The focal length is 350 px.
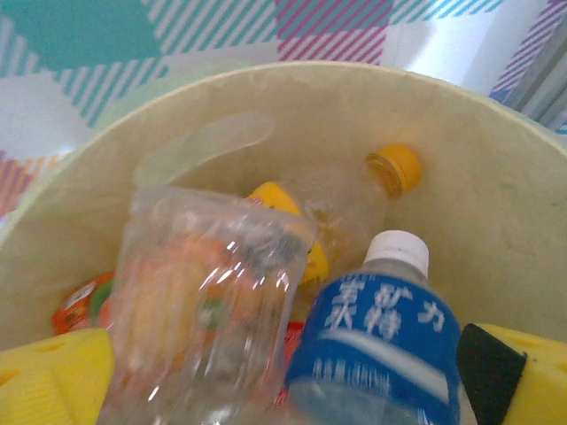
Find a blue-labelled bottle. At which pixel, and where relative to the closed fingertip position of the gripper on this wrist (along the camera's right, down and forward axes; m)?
(381,346), offset (0.031, 0.008, 0.018)

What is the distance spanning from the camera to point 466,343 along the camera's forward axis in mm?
89

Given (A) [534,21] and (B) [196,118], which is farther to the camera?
(A) [534,21]

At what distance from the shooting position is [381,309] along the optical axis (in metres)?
0.120

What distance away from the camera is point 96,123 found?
1.011 feet

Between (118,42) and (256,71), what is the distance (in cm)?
13.6

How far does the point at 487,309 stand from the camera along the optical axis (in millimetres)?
213

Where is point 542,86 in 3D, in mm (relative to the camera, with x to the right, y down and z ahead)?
(243, -118, 319)

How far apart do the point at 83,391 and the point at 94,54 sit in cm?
25.0

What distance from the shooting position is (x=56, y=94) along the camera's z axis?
27.6cm

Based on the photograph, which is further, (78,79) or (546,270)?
(78,79)

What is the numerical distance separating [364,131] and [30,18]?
0.748 ft

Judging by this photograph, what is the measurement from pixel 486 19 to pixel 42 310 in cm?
36.1

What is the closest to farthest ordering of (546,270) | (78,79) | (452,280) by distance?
1. (546,270)
2. (452,280)
3. (78,79)

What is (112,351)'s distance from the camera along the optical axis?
9.5 centimetres

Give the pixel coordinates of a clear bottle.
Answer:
(341, 208)

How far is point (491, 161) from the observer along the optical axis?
0.564 ft

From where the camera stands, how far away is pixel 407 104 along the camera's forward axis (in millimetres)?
183

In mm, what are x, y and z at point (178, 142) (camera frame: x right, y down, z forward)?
(-54, -38, 186)
